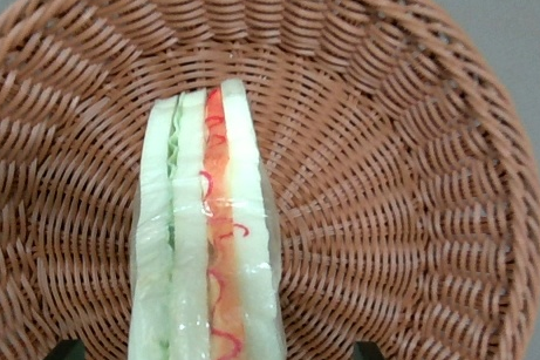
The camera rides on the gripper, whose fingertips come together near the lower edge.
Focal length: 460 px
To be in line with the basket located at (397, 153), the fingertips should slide 9 centimeters to the right.
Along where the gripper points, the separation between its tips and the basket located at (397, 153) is 9 centimeters.
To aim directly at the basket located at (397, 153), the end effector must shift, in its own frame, up.
